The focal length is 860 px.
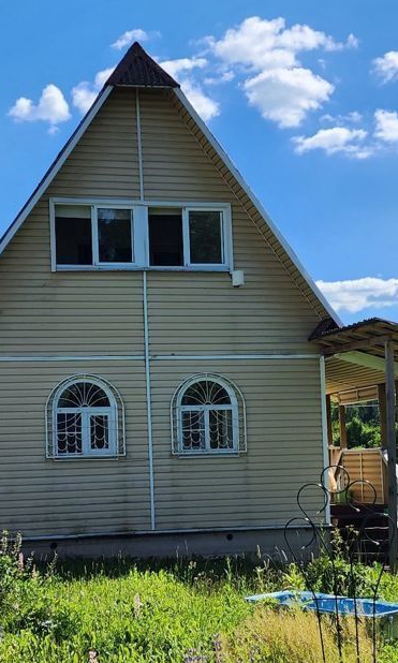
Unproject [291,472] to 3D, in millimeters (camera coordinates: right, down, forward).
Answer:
(1536, 2347, 14277)

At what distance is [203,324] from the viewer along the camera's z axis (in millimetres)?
14346

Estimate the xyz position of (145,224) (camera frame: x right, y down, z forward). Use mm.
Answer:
(-885, -1756, 14337)

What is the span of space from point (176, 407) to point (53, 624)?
6.97m

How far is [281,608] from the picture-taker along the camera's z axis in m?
6.93

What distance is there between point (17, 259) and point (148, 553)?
506cm

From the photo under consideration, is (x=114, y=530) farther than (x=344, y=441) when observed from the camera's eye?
No

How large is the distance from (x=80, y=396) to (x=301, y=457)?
12.5ft

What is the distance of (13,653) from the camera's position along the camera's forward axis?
6.28 metres

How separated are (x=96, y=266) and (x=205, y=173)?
2483 mm

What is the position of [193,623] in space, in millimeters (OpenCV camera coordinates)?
(-46, 2543, 7395)

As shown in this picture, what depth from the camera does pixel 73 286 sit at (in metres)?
13.9

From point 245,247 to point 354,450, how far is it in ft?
18.1

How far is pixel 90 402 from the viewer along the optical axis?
13.8 m

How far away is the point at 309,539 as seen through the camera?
14516 millimetres

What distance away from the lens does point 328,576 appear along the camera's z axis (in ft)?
28.6

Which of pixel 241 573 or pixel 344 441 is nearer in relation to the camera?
pixel 241 573

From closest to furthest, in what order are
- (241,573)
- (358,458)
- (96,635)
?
(96,635) < (241,573) < (358,458)

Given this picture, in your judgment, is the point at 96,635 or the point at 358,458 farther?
the point at 358,458

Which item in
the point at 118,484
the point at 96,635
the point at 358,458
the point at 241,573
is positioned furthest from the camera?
the point at 358,458

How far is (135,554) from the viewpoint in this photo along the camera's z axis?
13.3m

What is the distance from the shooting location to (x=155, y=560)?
12.9m

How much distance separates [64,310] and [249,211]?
353 cm
